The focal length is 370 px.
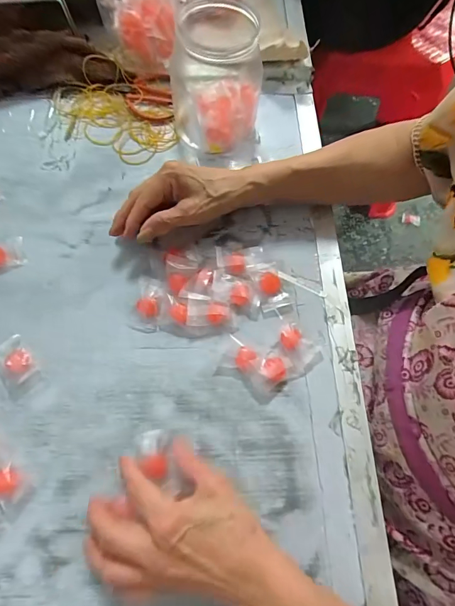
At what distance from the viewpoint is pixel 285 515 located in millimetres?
323

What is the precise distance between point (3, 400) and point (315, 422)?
307 mm

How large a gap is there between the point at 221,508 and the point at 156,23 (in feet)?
1.741

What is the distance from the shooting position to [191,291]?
38.1cm

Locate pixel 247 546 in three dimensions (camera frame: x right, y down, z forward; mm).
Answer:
(14, 174, 267)

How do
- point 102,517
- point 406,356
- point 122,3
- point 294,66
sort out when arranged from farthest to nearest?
point 294,66, point 122,3, point 406,356, point 102,517

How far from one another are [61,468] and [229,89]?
0.443 meters

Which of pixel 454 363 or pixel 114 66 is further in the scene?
pixel 114 66

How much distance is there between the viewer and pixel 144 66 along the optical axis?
48.6 cm

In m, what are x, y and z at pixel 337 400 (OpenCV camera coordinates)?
(0.105, 0.094, 0.355)

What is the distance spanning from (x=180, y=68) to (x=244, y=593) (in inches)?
21.26

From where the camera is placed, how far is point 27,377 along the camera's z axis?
0.366 m

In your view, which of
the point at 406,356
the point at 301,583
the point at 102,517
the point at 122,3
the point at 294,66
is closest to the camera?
the point at 301,583

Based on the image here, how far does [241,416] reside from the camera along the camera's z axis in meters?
0.354

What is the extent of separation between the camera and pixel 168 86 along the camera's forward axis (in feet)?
1.555

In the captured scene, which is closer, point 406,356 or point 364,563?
point 364,563

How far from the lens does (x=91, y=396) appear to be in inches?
14.31

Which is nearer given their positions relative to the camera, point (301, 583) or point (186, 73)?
point (301, 583)

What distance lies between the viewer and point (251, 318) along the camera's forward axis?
0.384 m

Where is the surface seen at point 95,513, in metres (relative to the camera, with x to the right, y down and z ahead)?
(-0.108, 0.173, 0.304)

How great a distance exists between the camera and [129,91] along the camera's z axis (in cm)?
47.2

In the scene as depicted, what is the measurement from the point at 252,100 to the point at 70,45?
0.821ft

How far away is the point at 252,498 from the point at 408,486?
15.1 centimetres
